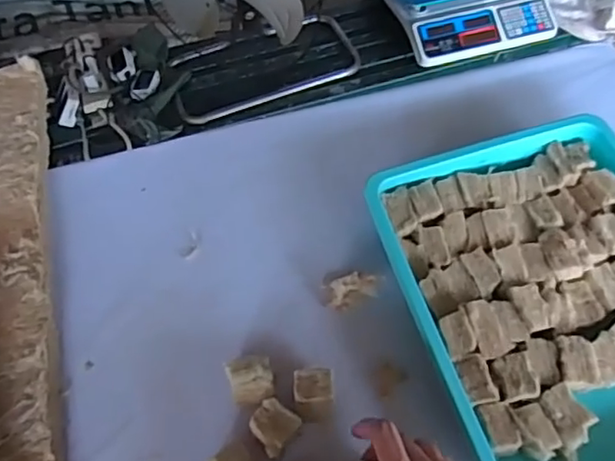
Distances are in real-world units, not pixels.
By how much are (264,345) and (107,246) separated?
0.665ft

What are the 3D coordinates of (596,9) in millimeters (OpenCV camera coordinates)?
(641, -493, 1293)

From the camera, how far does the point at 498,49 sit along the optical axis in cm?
126.0

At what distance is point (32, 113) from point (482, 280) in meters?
0.539

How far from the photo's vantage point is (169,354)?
1.903ft

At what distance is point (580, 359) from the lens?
51.7cm

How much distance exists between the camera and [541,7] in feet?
4.135

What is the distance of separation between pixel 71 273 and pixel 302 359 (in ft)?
0.825

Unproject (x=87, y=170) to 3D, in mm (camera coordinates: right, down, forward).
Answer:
(-246, -69, 650)

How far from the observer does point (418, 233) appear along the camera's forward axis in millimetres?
580

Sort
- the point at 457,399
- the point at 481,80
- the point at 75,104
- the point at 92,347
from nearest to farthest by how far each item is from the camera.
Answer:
the point at 457,399 < the point at 92,347 < the point at 481,80 < the point at 75,104

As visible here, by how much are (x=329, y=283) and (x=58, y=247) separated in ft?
0.941

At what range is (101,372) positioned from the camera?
0.574 m

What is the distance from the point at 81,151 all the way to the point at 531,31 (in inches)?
39.20

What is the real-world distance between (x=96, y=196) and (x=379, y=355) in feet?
1.122

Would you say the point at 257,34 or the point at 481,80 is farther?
the point at 257,34

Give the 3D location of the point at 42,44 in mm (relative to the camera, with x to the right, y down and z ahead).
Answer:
(-657, -464, 1408)

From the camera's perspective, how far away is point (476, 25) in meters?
1.246

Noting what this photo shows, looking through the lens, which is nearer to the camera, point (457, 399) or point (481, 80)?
point (457, 399)

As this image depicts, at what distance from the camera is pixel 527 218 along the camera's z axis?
0.586 m

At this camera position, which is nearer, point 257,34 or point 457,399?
point 457,399

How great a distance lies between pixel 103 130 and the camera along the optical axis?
1235 millimetres

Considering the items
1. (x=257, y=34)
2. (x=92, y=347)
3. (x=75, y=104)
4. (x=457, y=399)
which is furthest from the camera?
(x=257, y=34)
